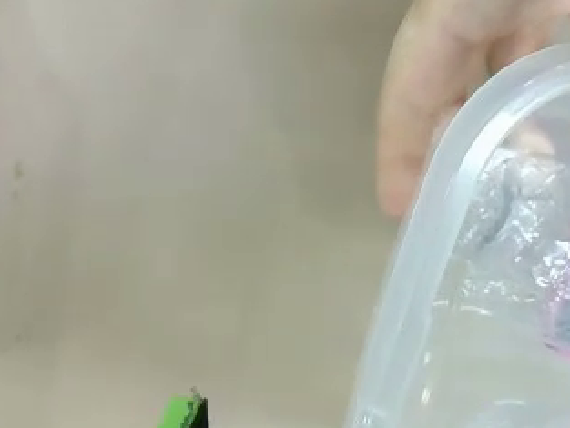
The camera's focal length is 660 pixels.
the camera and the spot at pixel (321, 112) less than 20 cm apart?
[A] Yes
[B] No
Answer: [B] No
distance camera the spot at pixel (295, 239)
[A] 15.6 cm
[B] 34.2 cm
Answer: [B] 34.2 cm
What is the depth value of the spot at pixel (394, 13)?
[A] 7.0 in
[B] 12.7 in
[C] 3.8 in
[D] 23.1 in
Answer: [B] 12.7 in
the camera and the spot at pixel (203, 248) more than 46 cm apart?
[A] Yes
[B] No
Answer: [B] No
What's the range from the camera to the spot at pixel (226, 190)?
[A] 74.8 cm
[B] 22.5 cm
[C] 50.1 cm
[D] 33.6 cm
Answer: [D] 33.6 cm
